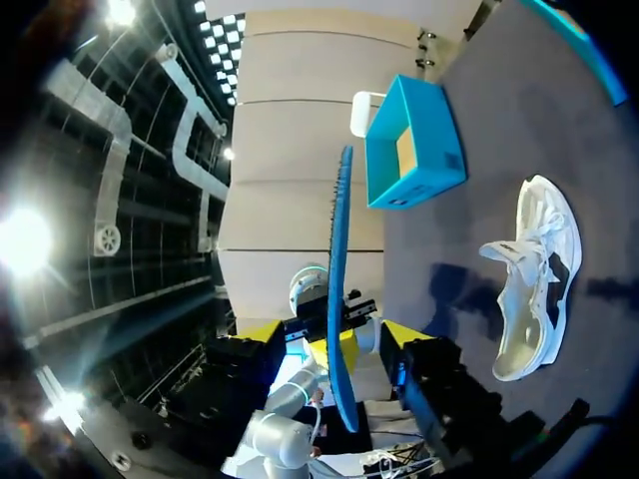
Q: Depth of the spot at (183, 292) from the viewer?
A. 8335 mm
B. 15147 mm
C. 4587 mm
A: C.
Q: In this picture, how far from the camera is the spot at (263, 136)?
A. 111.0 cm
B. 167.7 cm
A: B.
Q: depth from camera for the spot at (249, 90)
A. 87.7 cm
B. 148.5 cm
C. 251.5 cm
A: B.
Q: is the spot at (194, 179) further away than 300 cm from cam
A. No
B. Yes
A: B.
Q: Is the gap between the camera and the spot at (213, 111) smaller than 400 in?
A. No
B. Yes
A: B.
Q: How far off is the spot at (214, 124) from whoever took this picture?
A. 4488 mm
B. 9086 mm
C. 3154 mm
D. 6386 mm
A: A.
